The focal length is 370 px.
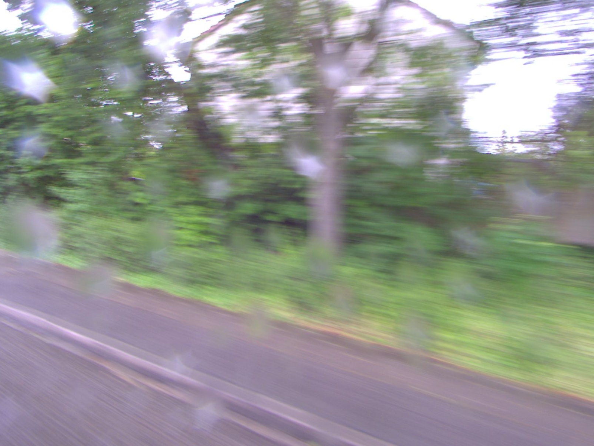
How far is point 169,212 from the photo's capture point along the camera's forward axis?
7.64m

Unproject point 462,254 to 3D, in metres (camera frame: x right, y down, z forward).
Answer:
(3.18, 0.59, 7.20)

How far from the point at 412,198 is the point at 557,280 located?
2.74m

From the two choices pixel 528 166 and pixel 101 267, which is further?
pixel 528 166

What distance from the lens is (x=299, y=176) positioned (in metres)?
7.53

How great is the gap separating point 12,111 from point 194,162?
15.7 feet

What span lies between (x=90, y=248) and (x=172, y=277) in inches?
80.0

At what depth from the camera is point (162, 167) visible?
823cm

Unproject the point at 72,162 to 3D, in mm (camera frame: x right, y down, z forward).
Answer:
(-5723, -1480, 9109)

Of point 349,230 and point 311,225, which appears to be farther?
point 311,225

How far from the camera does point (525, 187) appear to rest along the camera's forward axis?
635 centimetres

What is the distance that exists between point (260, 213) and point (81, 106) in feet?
14.0

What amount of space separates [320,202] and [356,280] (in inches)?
57.1

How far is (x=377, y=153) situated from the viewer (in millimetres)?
5723

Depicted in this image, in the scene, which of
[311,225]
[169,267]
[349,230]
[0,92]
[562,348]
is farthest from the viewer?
[0,92]

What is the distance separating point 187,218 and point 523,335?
5912mm

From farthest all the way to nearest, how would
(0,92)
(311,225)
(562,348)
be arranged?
(0,92)
(311,225)
(562,348)

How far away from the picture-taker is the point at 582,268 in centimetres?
666

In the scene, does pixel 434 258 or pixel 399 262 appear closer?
pixel 399 262

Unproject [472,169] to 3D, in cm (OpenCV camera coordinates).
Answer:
(309, -90, 663)

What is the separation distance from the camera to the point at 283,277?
18.0 ft

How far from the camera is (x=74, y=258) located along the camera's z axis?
757 centimetres

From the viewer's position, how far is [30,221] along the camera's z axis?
26.4 feet
